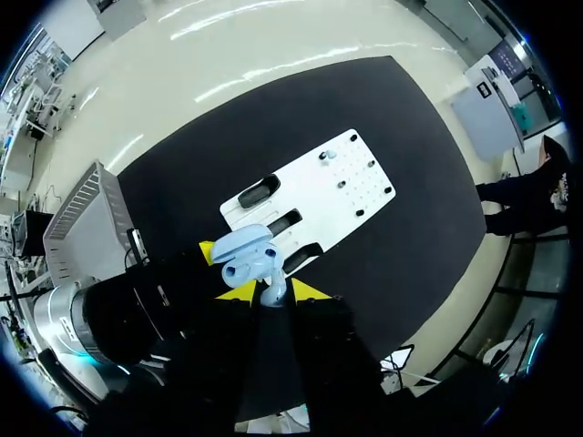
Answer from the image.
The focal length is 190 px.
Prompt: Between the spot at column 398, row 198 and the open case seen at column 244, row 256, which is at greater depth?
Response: The spot at column 398, row 198.

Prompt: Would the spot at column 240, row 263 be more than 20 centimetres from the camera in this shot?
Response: No.

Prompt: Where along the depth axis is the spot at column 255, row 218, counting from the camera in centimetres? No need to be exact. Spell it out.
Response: Thirty-one centimetres.

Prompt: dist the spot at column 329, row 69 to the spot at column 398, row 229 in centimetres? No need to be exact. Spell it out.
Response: Forty centimetres.

